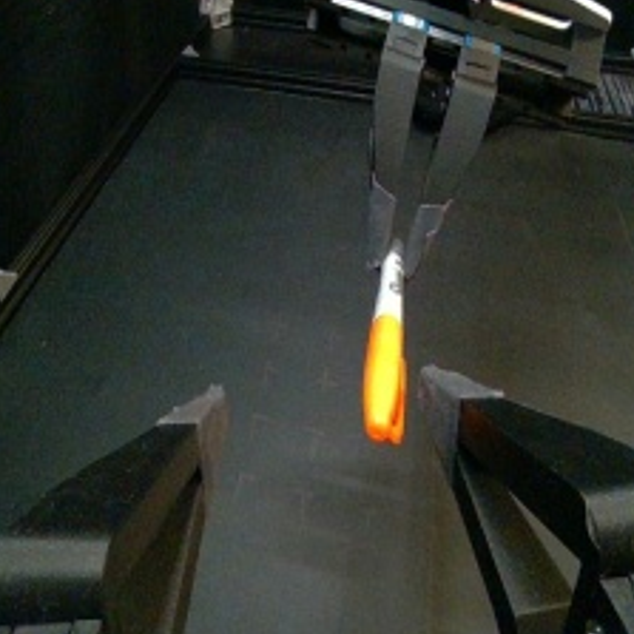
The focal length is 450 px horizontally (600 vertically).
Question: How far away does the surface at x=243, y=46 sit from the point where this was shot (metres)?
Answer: about 0.741m

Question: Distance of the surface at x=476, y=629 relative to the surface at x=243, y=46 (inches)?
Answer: about 27.8in

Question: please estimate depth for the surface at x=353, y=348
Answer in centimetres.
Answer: about 40.7cm

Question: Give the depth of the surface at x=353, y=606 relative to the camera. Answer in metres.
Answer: about 0.293m

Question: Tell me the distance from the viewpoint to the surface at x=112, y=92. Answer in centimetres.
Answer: about 56.2cm

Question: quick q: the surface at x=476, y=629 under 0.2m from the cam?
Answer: no

